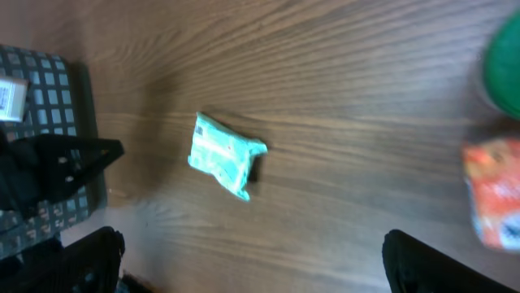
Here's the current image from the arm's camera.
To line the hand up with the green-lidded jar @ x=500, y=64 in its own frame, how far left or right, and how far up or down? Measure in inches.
4.7 to the right and 2.1 up

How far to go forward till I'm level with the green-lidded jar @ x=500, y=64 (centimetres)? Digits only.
6.2

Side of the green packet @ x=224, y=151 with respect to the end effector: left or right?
left

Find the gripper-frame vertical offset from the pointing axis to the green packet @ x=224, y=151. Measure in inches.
2.8 down

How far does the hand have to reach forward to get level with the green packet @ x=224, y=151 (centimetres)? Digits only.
22.0

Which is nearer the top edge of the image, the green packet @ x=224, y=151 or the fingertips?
the green packet @ x=224, y=151

